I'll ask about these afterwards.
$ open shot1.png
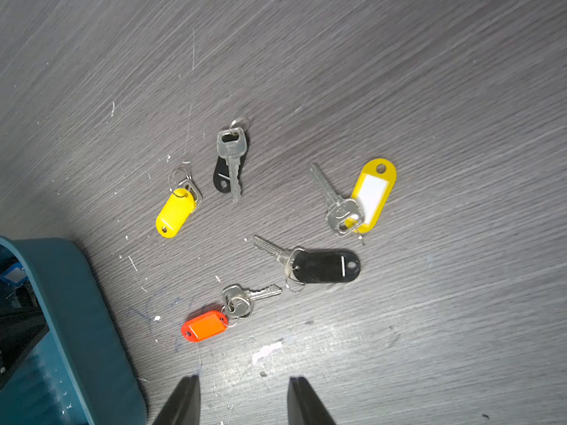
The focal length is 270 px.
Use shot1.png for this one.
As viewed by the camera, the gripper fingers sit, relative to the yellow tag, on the right.
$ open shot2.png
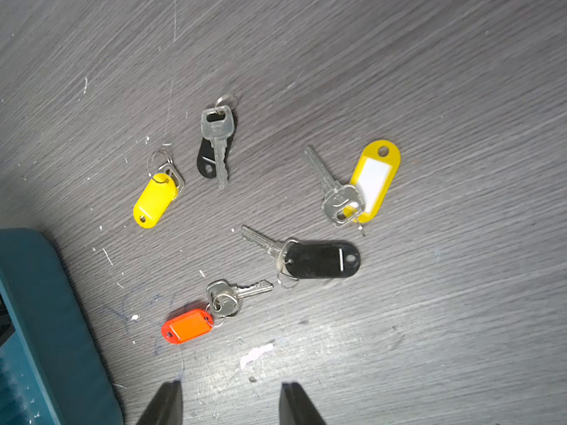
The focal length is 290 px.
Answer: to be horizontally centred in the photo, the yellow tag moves right.
